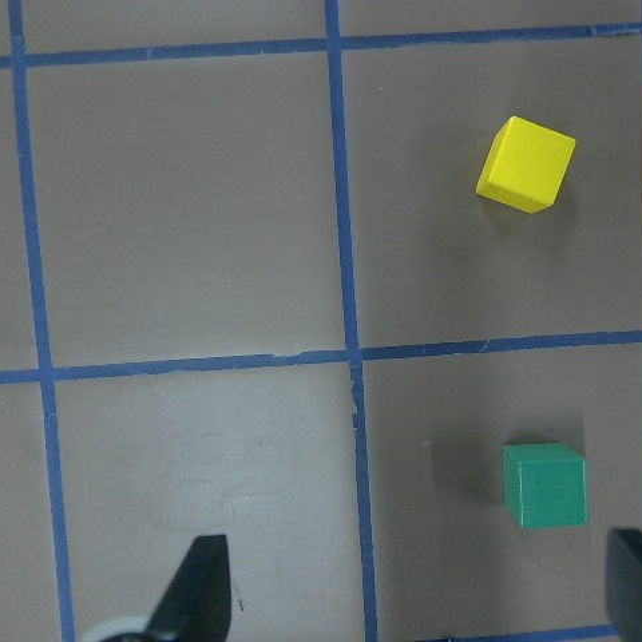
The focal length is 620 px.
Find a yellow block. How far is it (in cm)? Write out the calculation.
Position in the image: (526, 166)
Endpoints: (490, 152), (562, 179)
Span in the image = √((562 − 490)² + (179 − 152)²) = 77 px
Physical span ≈ 5.4 cm
Depth = focal length × physical span / span in the image = 620 × 5.4 / 77 = 43.5 cm
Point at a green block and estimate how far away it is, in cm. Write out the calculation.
Position in the image: (543, 474)
Endpoints: (543, 444), (547, 526)
Span in the image = √((547 − 543)² + (526 − 444)²) = 82 px
Physical span ≈ 6.0 cm
Depth = focal length × physical span / span in the image = 620 × 6.0 / 82 = 45.4 cm
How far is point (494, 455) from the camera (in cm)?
49.5
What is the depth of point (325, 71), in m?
0.476
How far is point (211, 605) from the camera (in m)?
0.131
